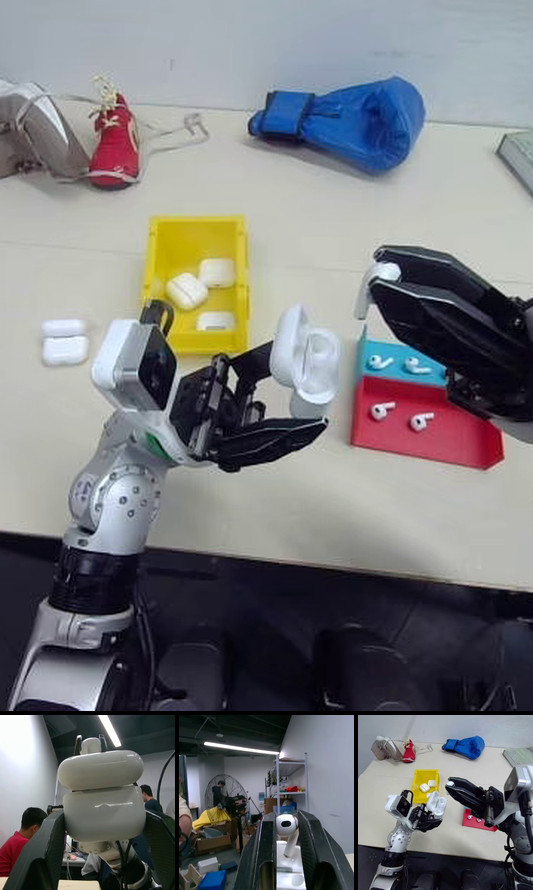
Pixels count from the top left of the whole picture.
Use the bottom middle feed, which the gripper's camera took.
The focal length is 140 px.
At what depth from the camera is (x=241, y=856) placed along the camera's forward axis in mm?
63

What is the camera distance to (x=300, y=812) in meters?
0.092

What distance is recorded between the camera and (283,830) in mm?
95

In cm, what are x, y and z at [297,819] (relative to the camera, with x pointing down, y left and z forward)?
(1.2, -2.2, 10.0)

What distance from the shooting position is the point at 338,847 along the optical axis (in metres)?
0.062

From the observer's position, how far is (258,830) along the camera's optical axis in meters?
0.073

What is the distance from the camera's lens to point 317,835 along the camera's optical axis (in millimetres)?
66

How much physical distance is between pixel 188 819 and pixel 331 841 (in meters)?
0.594

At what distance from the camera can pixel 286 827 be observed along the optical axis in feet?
0.312

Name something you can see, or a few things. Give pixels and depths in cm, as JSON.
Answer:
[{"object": "tiny white stemmed earbud", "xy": [287, 826], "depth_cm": 9.7}]

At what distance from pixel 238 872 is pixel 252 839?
16 mm

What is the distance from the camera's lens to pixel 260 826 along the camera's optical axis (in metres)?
0.075

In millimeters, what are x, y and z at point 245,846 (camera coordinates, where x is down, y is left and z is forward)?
(21, 10, 68)
